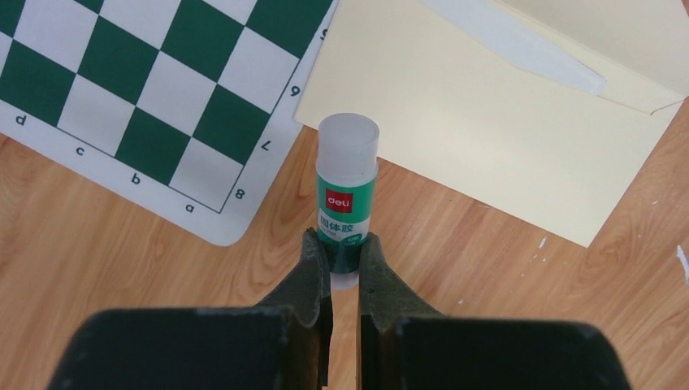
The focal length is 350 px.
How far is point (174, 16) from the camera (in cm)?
20.0
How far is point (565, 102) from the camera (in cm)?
21.6
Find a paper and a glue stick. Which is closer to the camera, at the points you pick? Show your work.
Paper: pixel (539, 148), depth ~ 22.4 cm
Glue stick: pixel (348, 132), depth ~ 9.7 cm
Comparison: 9.7 < 22.4
Closer to the camera: glue stick
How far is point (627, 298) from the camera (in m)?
0.257
